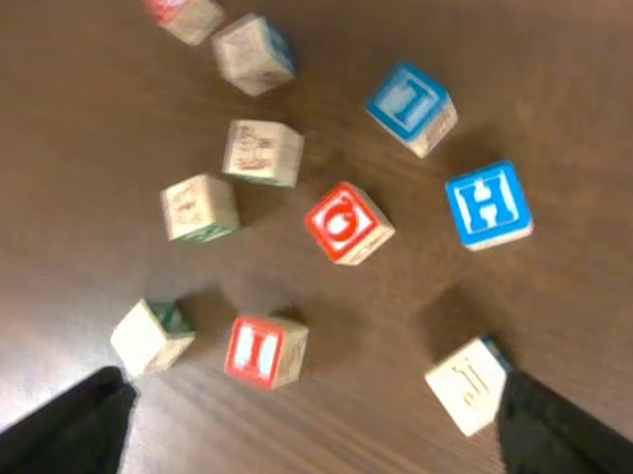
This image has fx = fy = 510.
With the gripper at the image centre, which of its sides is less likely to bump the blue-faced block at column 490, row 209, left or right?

left

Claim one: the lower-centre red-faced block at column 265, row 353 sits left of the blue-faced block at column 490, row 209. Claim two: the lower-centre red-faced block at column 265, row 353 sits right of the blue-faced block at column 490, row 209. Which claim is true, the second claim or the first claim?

the first claim

